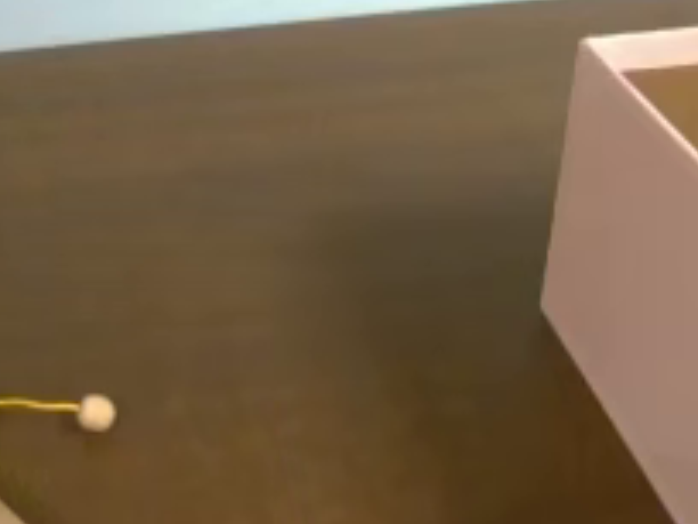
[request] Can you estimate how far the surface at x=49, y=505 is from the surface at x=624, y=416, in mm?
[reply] 178 millimetres
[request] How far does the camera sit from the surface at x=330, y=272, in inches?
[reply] 16.8 inches
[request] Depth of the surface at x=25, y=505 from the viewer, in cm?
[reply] 32.3 centimetres
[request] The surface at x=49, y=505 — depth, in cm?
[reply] 32.3 centimetres
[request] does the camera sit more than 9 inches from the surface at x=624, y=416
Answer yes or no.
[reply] yes
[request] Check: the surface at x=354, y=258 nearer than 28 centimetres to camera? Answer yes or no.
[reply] no
